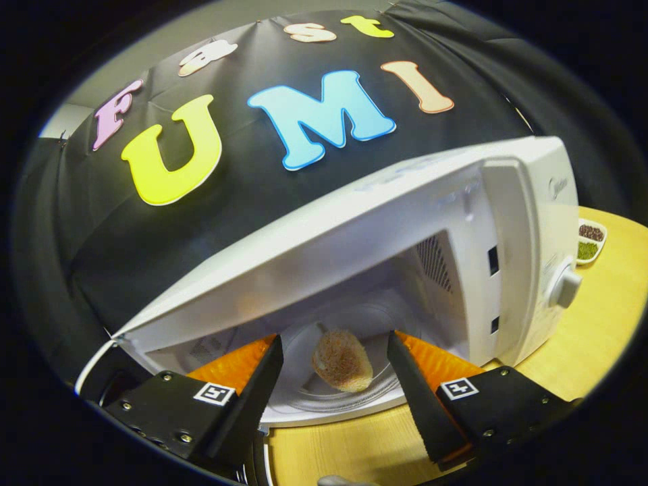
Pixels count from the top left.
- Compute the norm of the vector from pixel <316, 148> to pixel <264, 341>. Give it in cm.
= 50.3
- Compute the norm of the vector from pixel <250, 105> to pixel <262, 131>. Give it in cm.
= 11.2
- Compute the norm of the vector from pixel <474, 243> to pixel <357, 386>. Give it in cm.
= 20.8
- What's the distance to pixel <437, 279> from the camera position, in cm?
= 15.4
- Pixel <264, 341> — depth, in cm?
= 13.2
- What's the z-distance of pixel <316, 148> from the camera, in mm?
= 494
